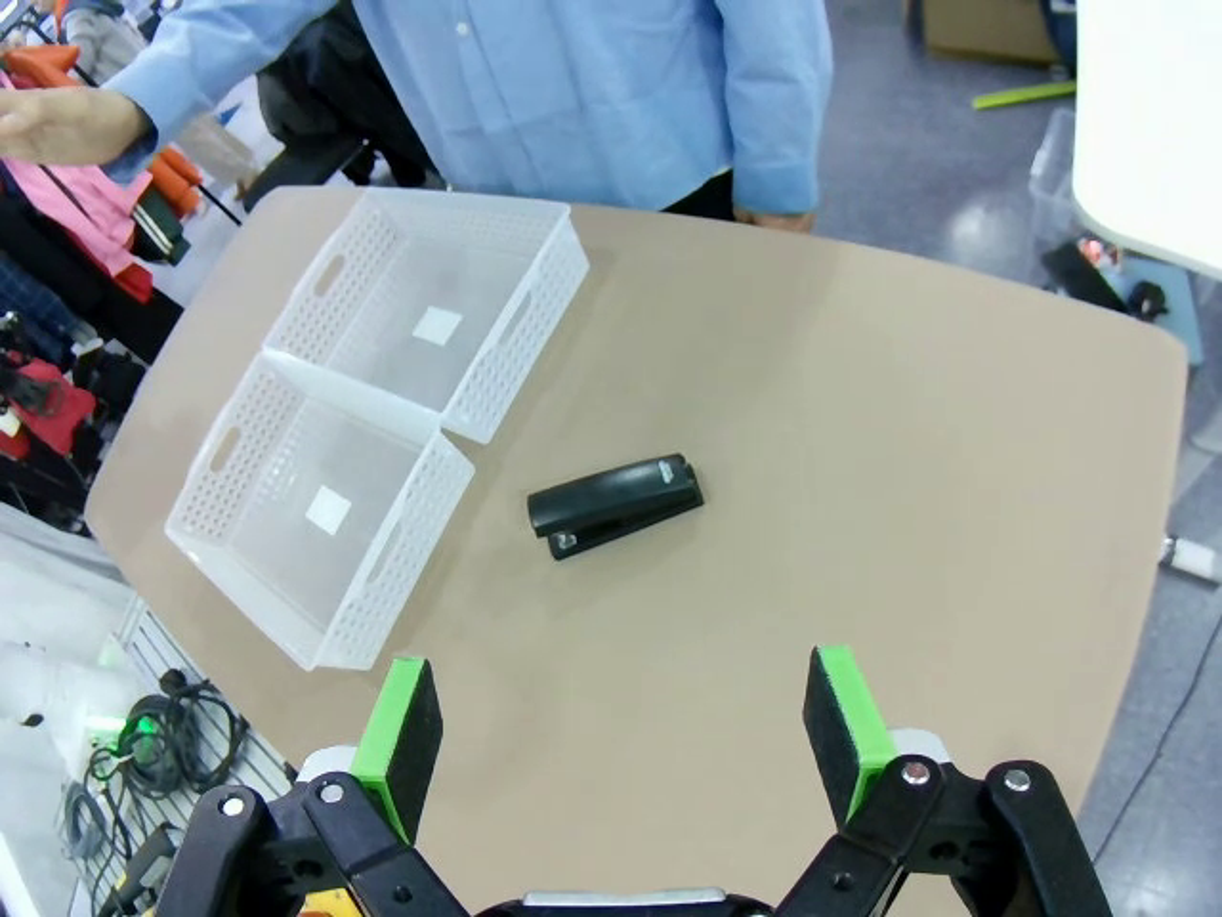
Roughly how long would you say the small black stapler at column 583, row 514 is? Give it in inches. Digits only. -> 4.4
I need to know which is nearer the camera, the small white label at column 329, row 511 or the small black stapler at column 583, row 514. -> small black stapler
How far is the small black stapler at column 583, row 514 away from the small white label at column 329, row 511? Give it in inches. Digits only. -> 11.5
